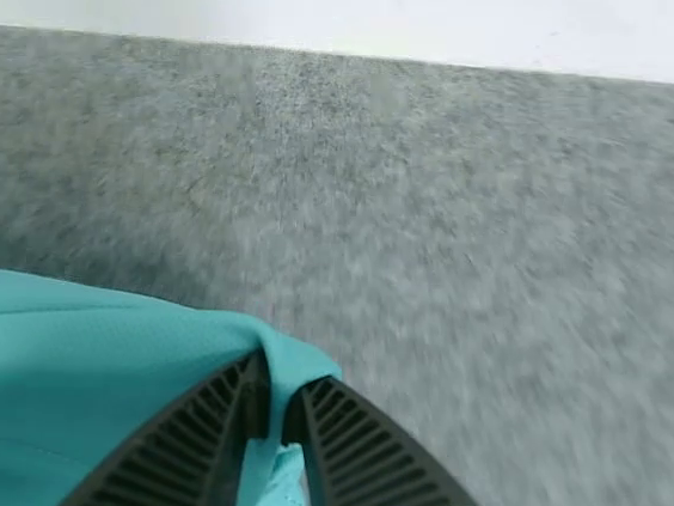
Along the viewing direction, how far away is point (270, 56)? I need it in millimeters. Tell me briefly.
In this image, the depth of point (270, 56) is roughly 294 mm.
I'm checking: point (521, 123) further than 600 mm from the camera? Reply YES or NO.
NO
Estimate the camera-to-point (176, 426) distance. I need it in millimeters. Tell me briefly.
In this image, the depth of point (176, 426) is roughly 97 mm.
